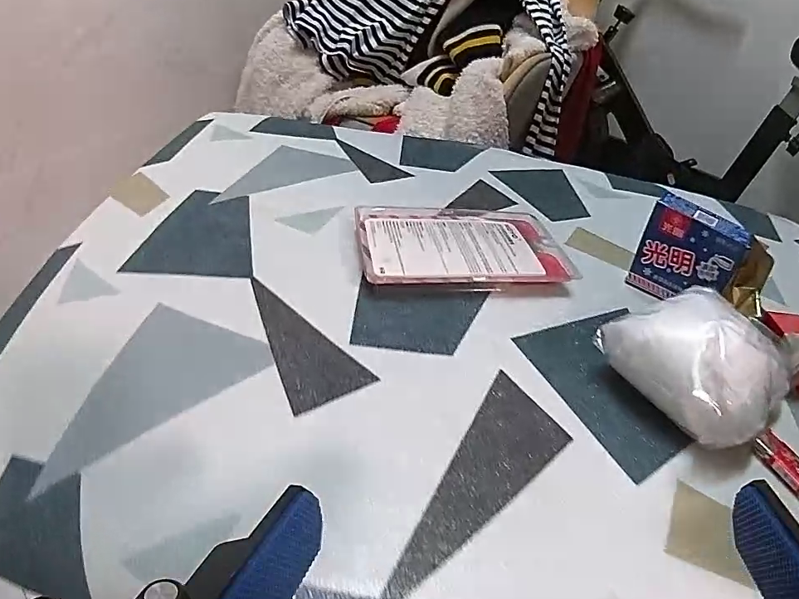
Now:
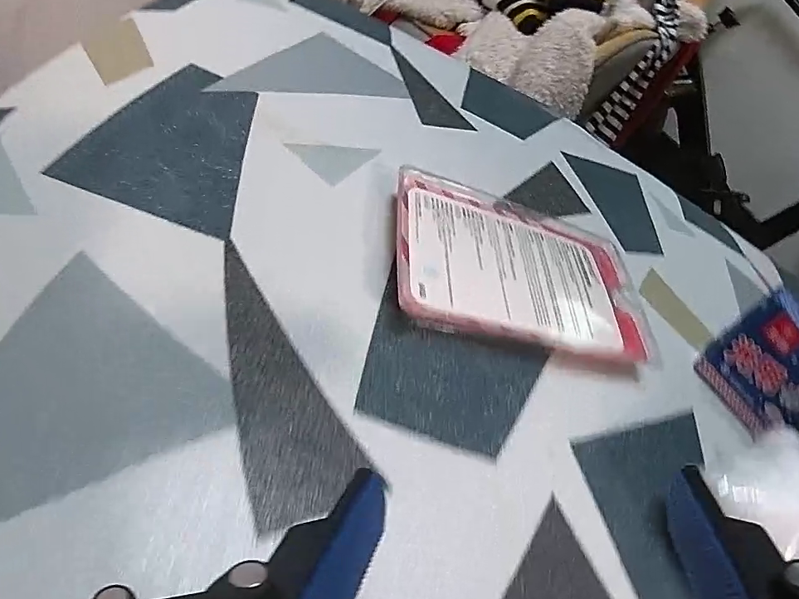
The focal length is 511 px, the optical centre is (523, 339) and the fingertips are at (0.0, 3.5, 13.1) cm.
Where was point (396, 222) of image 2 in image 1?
[359, 240]
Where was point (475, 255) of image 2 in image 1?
[418, 245]
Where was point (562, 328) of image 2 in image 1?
[490, 271]
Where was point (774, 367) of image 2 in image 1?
[682, 254]
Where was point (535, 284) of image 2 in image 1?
[466, 250]
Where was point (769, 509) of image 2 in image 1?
[671, 335]
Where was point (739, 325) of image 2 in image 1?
[644, 234]
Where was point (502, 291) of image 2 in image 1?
[441, 260]
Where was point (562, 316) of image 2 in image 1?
[490, 264]
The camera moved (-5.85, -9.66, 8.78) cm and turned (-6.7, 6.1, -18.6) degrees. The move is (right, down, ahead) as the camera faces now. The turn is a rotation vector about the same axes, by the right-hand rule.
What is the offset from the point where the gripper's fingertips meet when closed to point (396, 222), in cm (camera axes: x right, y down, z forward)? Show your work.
In image 1: (359, 240)
Lens distortion: small
Corrected for the turn = (359, 240) rotated by (6.7, -6.1, 18.6) degrees = (344, 111)
Disparity in y = 111 - 222 = -111 px
Pixels from centre = 111 - 339 = -228 px
Depth = (focal length * move down - pixels from centre * move ahead) / disparity = (511 * (-9.66) - (-228) * 8.78) / (-111) = (-4936.26 - (-2001.84)) / (-111) = -2934.42 / (-111) = 26.4 cm
Right of the camera ≈ -6.9 cm
Down from the camera ≈ -6.3 cm
Offset = (right, down, depth) - fingertips = (-6.9, -6.3, 26.4) - (0.0, 3.5, 13.1) = (-6.9, -9.8, 13.3) cm
Between the fingers? no
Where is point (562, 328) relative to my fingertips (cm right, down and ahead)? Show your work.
In image 1: (490, 271)
Lens distortion: small
Corrected for the turn = (490, 271) rotated by (6.7, -6.1, 18.6) degrees = (468, 193)
Disparity in y = 193 - 328 = -135 px
Pixels from centre = 193 - 339 = -146 px
Depth = (focal length * move down - pixels from centre * move ahead) / disparity = (511 * (-9.66) - (-146) * 8.78) / (-135) = (-4936.26 - (-1281.88)) / (-135) = -3654.38 / (-135) = 27.1 cm
Right of the camera = (x - centre x) * depth / focal length = (562 - 523) * 27.1 / 511 = 2.1 cm
Down from the camera = (y - centre y) * depth / focal length = (328 - 339) * 27.1 / 511 = -0.6 cm
Offset = (right, down, depth) - fingertips = (2.1, -0.6, 27.1) - (0.0, 3.5, 13.1) = (2.1, -4.1, 14.0) cm
Between the fingers? no
